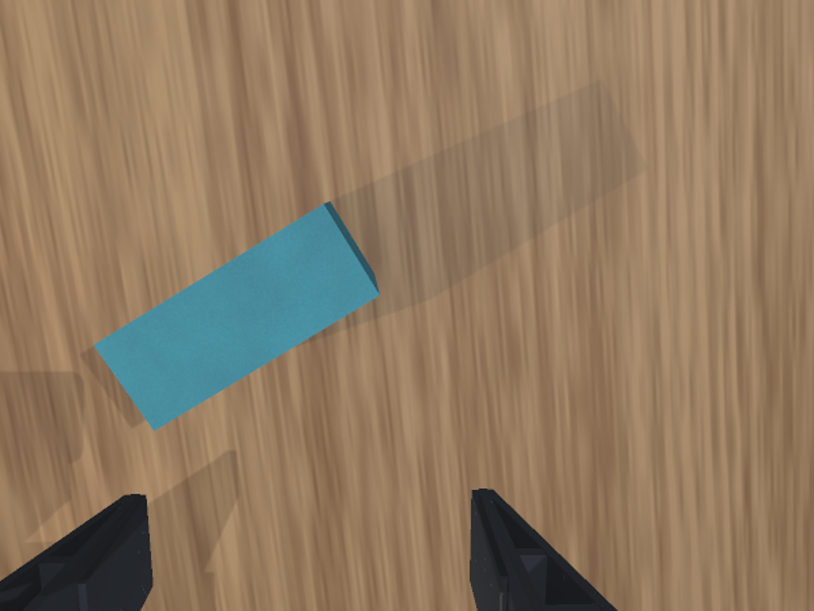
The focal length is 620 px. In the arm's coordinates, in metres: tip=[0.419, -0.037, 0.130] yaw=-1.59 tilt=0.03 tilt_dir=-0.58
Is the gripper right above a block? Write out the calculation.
Block: pixel (240, 316)
Going straight down, the gripper lands at: (338, 322)
Error right in the image ≈ -0.033 m
Error up in the image ≈ 0.015 m
Image right, in the arm's axes = (cos(yaw), sin(yaw)) = (cos(-1.59), sin(-1.59)) = (-0.019, -1.000)
Image up, in the arm's axes = (-sin(yaw), cos(yaw)) = (1.000, -0.019)
Move = error right × image right + error up × image up = -0.033 × (-0.019, -1.000) + 0.015 × (1.000, -0.019) = (0.016, 0.033) m
New position = tip + move = (0.419, -0.037) + (0.016, 0.033) = (0.435, -0.004) m
Length of the move = √(0.016² + 0.033²) = 0.037 m
Lined up (within 0.02 m)? 0.037 ≥ 0.02, so no
